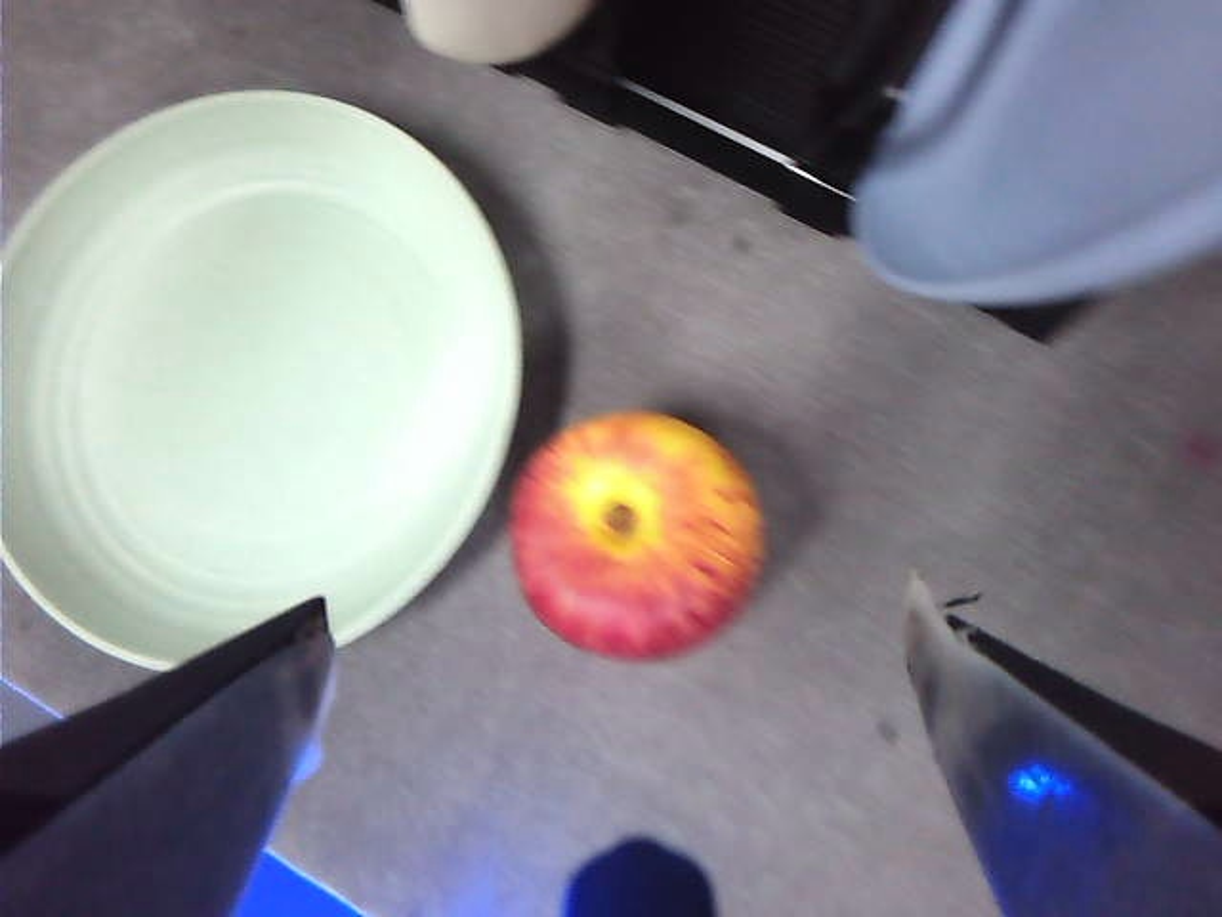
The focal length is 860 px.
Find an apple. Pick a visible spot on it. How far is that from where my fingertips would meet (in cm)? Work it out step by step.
Where the fingertips would meet: pixel (625, 622), depth: about 13.4 cm
Apple: pixel (634, 514), depth: about 23.1 cm
Ahead = object depth - fingertip depth = 23.1 - 13.4 = 9.7 cm
Right of the fingertips: about 0.2 cm
Down from the fingertips: about -1.0 cm
Straight-line distance = sqrt(ahead^2 + right^2 + down^2) = sqrt(9.7^2 + 0.2^2 + (-1.0)^2) = 9.8 cm
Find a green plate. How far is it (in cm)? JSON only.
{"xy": [264, 344], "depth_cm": 31.7}
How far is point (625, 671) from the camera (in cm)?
28.5
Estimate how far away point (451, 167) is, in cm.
32.2
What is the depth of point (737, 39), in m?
0.308
